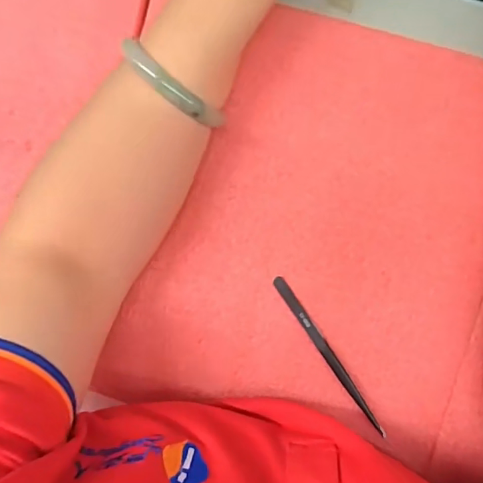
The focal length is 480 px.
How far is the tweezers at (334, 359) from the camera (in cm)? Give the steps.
Opposite edges: (275, 277), (385, 437)
Actual size across the view ≈ 13.5 cm
Size in pixels = √((385 − 275)² + (437 − 277)²) = 194 px
Depth = focal length × actual size ÷ size in pixels = 480 × 13.5 ÷ 194 = 33.4 cm
